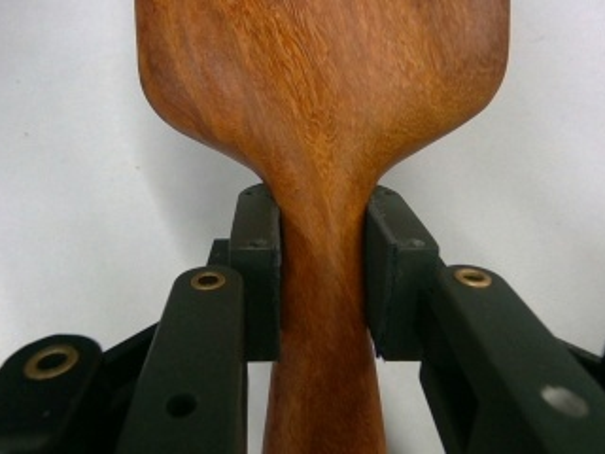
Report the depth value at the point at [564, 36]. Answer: 18.3 centimetres
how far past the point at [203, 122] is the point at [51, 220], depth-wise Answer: 6.0 centimetres
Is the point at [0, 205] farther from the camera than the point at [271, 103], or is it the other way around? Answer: the point at [0, 205]
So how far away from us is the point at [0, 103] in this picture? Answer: 17.3 centimetres
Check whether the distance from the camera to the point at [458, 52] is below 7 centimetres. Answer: no
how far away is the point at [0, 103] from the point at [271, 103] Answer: 15.3 centimetres
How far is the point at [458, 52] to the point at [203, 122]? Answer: 5.8 centimetres
